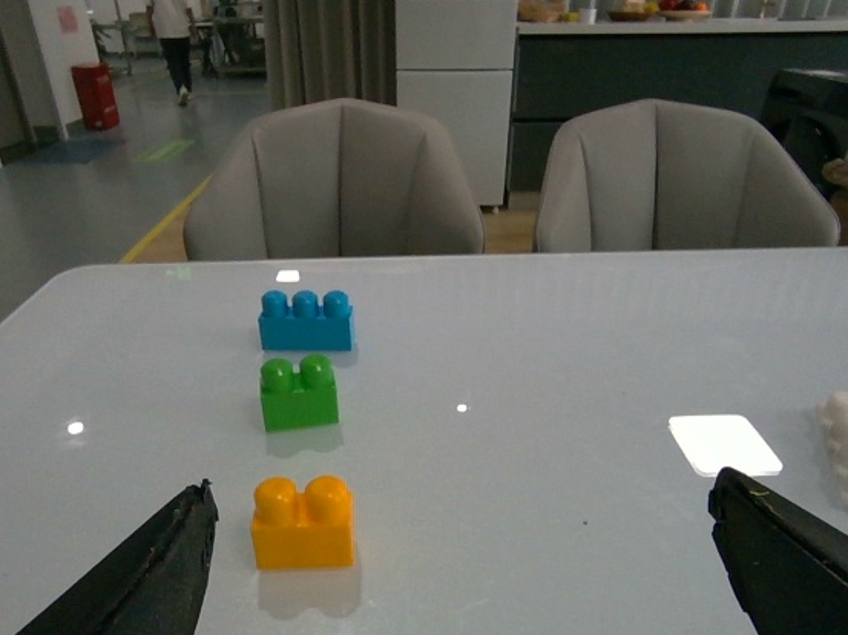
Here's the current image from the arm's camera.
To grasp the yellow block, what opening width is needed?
Side to side, the width of the yellow block is about 2.5 inches.

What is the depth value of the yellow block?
The camera sees the yellow block at a depth of 14.9 inches.

